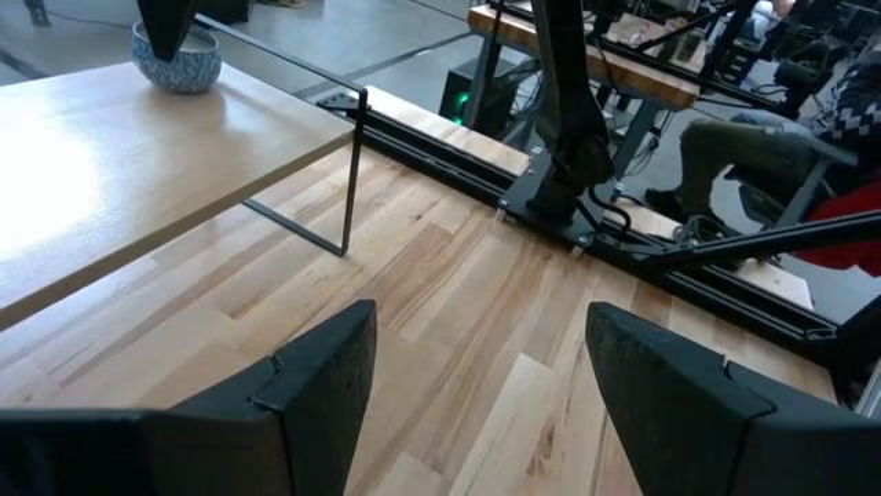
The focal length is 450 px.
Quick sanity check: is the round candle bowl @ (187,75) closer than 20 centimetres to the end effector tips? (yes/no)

no

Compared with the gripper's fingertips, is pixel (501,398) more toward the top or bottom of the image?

bottom

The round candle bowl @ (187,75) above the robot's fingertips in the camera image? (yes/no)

yes

